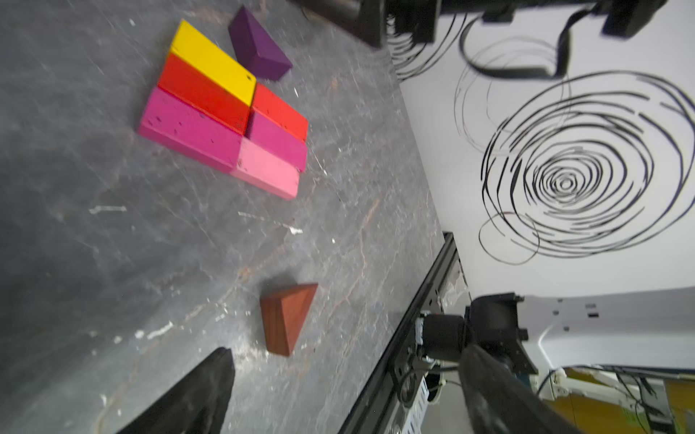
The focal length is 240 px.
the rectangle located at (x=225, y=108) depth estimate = 7.5 inches
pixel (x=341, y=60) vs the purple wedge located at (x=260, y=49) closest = the purple wedge located at (x=260, y=49)
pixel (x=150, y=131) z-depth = 6.0 inches
